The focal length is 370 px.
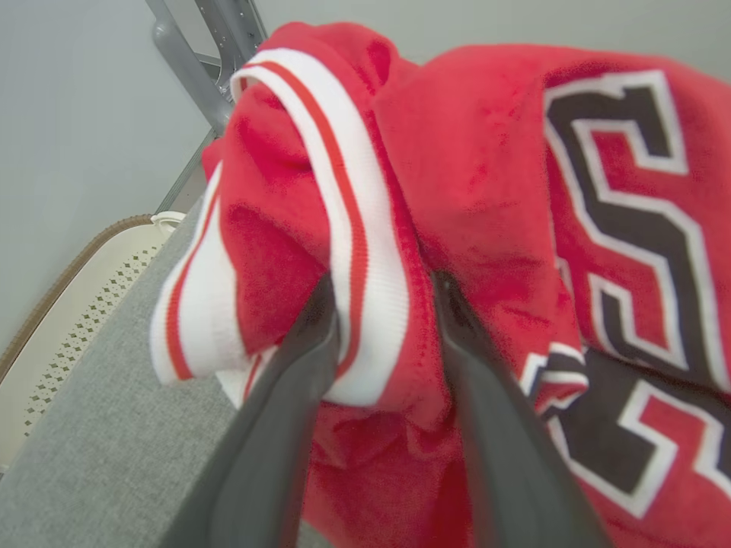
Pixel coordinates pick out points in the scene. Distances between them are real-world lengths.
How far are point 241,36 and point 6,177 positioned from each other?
353 millimetres

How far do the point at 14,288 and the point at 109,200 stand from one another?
0.423 feet

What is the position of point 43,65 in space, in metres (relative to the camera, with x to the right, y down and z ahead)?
(-0.299, -0.193, 0.332)

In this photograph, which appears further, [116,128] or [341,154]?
[116,128]

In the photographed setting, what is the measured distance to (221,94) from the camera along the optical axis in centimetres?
52.6

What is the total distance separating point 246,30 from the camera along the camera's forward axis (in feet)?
1.73

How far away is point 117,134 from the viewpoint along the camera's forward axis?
415mm

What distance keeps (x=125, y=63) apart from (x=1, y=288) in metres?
0.27

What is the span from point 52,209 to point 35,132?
0.250ft

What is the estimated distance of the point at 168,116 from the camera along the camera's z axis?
46.7cm

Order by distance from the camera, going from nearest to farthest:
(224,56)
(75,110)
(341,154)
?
1. (341,154)
2. (75,110)
3. (224,56)

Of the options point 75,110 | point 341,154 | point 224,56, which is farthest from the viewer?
point 224,56

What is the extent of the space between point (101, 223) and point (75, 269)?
0.06 m

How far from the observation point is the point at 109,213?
0.43 m

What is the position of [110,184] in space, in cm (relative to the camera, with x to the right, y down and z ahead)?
(-29.1, -10.2, 42.2)

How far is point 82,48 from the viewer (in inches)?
14.04

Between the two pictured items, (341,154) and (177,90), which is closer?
(341,154)

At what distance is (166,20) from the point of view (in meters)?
0.43

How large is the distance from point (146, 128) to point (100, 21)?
0.376 ft

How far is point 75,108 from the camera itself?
36.8cm

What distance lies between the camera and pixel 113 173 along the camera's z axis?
422mm

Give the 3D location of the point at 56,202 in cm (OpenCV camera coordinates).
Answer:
(-31.8, -7.3, 38.0)
